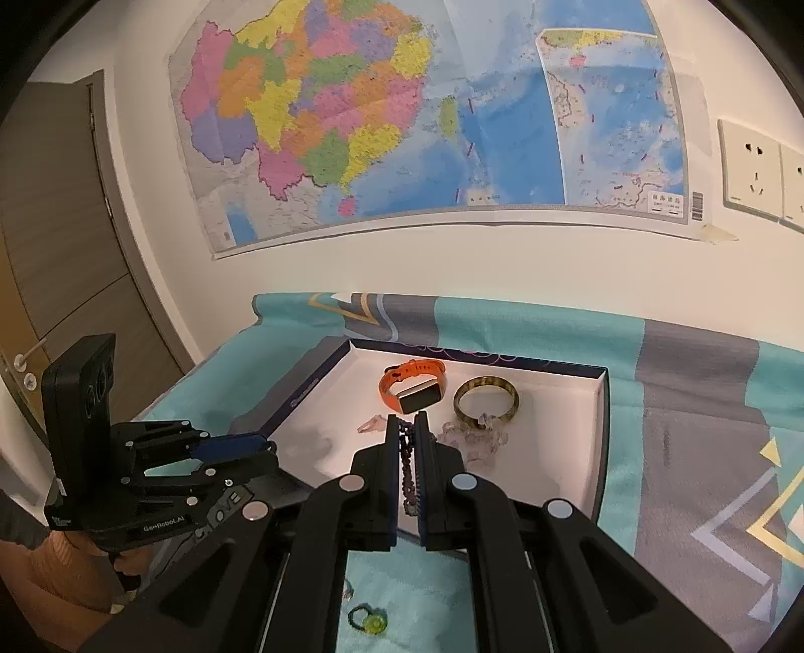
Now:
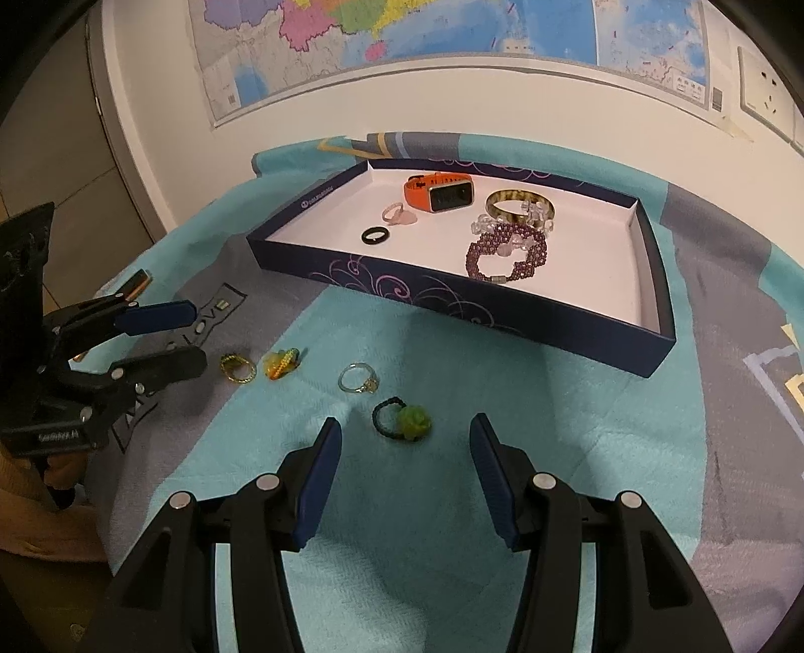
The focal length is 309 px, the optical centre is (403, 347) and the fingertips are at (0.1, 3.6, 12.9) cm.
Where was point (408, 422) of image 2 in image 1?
[369, 624]
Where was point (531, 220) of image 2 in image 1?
[489, 427]
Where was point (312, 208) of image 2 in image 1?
[302, 404]
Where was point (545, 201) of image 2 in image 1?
[512, 389]
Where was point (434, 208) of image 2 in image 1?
[405, 411]
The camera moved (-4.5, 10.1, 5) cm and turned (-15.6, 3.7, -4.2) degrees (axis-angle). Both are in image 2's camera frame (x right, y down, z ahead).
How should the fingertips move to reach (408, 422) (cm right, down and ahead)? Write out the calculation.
Match in image 1: (369, 624)
Lens distortion: too large to triangulate
Depth ≈ 12.8 cm
Right of the camera = (x − centre x) × depth ÷ focal length = (408 − 403) × 12.8 ÷ 309 = 0.2 cm
Down from the camera = (y − centre y) × depth ÷ focal length = (422 − 347) × 12.8 ÷ 309 = 3.1 cm
Offset = (right, down, depth) − fingertips = (0.2, 3.1, 12.8) − (0.1, 3.6, 12.9) = (0.1, -0.5, -0.1) cm
Is that point where the fingertips would close? yes
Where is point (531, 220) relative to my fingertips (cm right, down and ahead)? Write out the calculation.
Match in image 1: (489, 427)
Lens distortion: too large to triangulate
Depth ≈ 21.2 cm
Right of the camera ≈ 10.0 cm
Down from the camera ≈ -9.9 cm
Offset = (right, down, depth) − fingertips = (10.0, -9.9, 21.2) − (0.1, 3.6, 12.9) = (9.9, -13.5, 8.3) cm
Is that point where the fingertips would close? no
